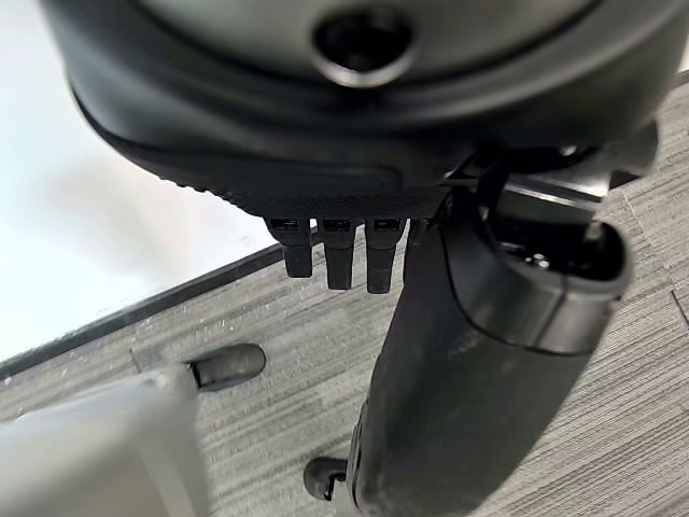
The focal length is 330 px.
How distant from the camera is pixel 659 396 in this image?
552 millimetres

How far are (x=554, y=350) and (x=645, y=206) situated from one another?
725 millimetres

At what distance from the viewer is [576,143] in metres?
0.052

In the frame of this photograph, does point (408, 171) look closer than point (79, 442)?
Yes

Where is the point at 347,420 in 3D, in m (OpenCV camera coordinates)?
(-0.020, 0.244, 0.532)

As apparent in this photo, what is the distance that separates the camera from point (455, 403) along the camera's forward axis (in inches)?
2.70

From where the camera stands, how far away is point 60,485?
0.549 feet

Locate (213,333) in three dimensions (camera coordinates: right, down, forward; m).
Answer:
(-0.243, 0.105, 0.546)

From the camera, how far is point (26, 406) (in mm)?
532

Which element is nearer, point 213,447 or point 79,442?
point 79,442

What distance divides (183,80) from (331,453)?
579 millimetres

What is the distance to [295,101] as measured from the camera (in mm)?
47

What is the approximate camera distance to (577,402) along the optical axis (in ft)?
1.806

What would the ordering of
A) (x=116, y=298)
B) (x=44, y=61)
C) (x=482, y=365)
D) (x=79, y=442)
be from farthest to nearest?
(x=116, y=298), (x=79, y=442), (x=44, y=61), (x=482, y=365)

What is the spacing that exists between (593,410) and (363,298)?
1.412ft

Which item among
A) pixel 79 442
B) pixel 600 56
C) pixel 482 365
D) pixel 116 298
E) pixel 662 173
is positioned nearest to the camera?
pixel 600 56

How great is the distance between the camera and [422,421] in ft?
0.247

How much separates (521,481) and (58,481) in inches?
23.86

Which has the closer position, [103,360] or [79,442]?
[79,442]

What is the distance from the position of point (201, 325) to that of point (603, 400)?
2.253 feet

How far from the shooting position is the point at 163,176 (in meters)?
0.065

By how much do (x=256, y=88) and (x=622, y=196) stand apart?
0.735m

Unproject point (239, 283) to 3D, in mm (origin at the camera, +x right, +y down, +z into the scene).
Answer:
(-205, 23, 559)
